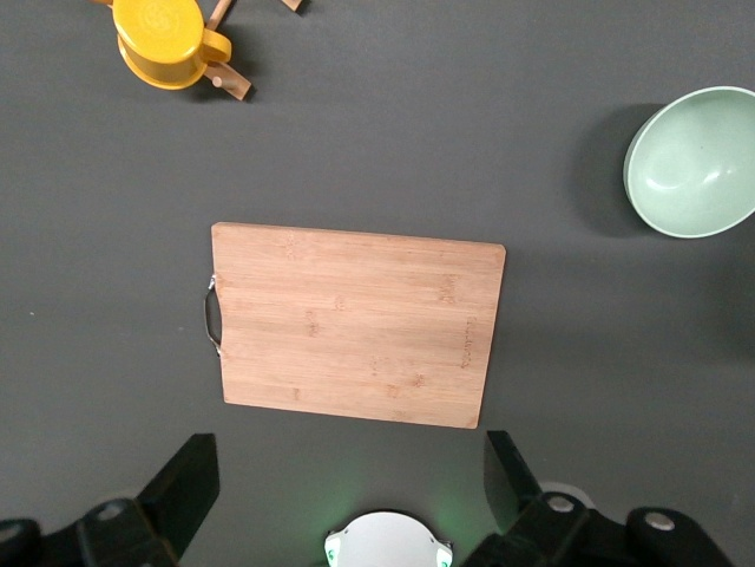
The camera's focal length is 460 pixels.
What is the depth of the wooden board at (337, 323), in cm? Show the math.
Physical size ~ 32.5 cm
Edges: (221, 314), (491, 337)
Size in pixels = sqrt((491 - 221)**2 + (337 - 314)**2) = 271 px
Depth = focal length * physical size / size in pixels = 460 * 32.5 / 271 = 55.2 cm
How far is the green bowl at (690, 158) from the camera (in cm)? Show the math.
Physical size ~ 13.3 cm
Edges: (689, 93), (689, 238)
Size in pixels = 238 - 93 = 145 px
Depth = focal length * physical size / size in pixels = 460 * 13.3 / 145 = 42.2 cm
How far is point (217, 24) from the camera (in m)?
0.448
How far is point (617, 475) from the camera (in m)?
0.595
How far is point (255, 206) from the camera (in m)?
0.516
